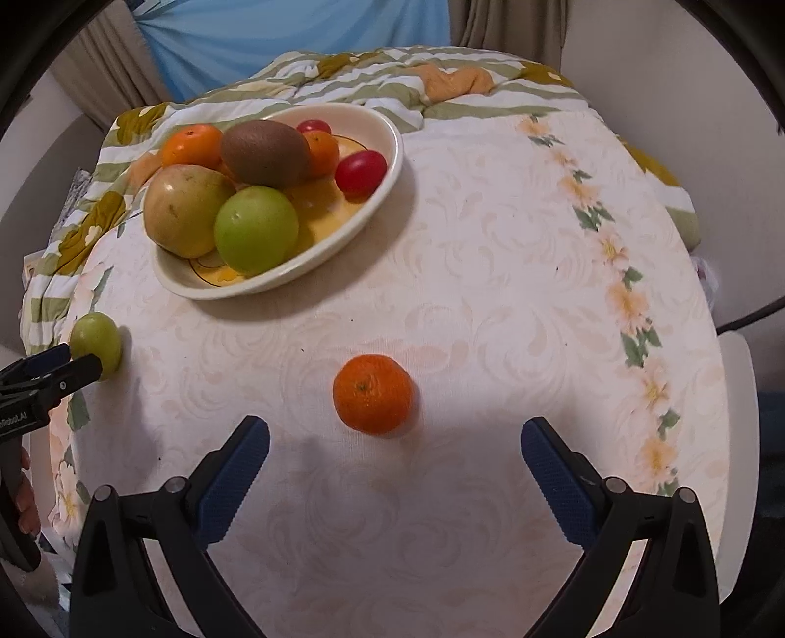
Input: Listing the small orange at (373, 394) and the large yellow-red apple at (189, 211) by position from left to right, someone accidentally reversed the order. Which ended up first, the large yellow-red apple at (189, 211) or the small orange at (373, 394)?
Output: the small orange
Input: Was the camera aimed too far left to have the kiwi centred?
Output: no
